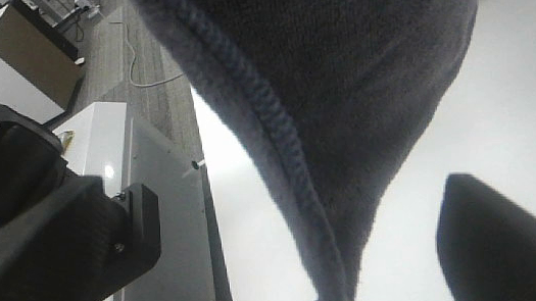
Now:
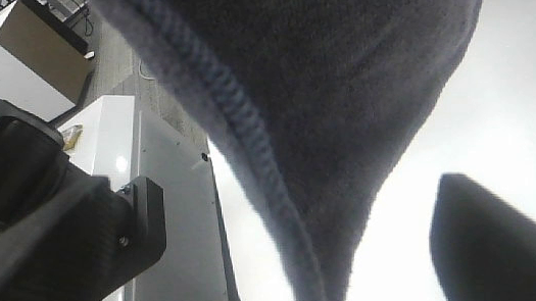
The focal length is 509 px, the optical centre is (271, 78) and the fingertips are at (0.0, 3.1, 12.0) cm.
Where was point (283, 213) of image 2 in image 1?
[311, 209]
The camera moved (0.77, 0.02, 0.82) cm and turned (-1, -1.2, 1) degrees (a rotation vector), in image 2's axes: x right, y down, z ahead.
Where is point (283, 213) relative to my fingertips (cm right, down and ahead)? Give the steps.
In image 1: (311, 209)
Lens distortion: small
Without the rotation = (311, 209) rotated by (1, 1.2, -1) degrees = (324, 199)
Disparity in x = 324 - 283 = 41 px
Pixels from centre = 324 - 271 = 53 px
Depth = (focal length × move right - pixels from centre × move ahead) / disparity = (509 × 0.77 - 53 × 0.82) / 41 = (391.93 - 43.46) / 41 = 348.47 / 41 = 8.5 cm
Right of the camera = (x - centre x) × depth / focal length = (283 - 271) × 8.5 / 509 = 0.2 cm
Down from the camera = (y - centre y) × depth / focal length = (213 - 78) × 8.5 / 509 = 2.3 cm
Offset = (right, down, depth) - fingertips = (0.2, 2.3, 8.5) - (0.0, 3.1, 12.0) = (0.2, -0.8, -3.5) cm
Between the fingers? no
